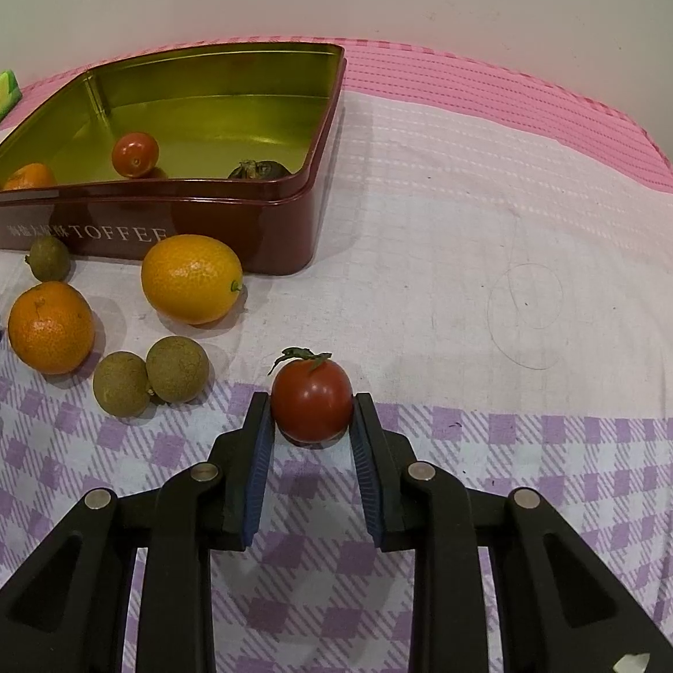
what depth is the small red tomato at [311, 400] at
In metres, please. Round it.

0.11 metres

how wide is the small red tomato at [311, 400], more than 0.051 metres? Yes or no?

No

